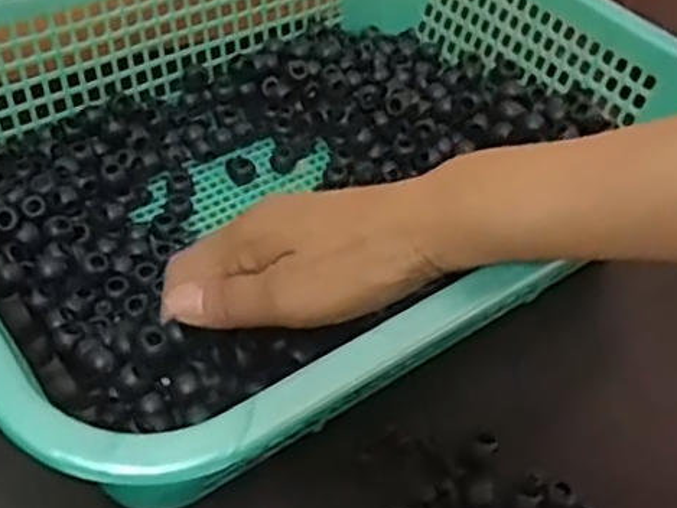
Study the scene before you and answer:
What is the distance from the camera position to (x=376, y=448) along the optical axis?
390mm

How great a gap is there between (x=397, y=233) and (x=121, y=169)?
0.644ft

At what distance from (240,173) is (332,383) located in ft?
0.715

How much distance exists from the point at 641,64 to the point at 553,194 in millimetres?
200

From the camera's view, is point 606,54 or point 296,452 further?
point 606,54

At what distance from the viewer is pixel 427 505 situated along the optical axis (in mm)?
371

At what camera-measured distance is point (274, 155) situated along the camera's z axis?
0.503 m

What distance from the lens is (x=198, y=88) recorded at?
528mm

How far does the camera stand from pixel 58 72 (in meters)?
0.473

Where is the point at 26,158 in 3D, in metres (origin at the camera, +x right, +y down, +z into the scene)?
(-0.176, -0.054, 0.471)

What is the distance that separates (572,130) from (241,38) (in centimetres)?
21.2

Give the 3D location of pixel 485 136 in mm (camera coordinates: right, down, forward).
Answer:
(83, -67, 494)

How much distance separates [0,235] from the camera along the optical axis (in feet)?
1.329

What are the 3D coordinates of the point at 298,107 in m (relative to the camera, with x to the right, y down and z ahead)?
(-0.025, -0.090, 0.521)

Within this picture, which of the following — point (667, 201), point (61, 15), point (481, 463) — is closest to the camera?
point (667, 201)

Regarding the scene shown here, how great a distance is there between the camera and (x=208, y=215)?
1.532ft

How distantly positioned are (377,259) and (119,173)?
191 mm

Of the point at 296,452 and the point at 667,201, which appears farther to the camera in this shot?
the point at 296,452

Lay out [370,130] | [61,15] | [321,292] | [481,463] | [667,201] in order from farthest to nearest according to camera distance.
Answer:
[370,130]
[61,15]
[481,463]
[321,292]
[667,201]

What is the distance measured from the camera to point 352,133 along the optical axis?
0.510 m

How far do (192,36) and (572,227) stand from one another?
0.297 meters

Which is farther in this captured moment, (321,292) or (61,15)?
(61,15)

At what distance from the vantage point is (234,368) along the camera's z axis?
37.0 centimetres
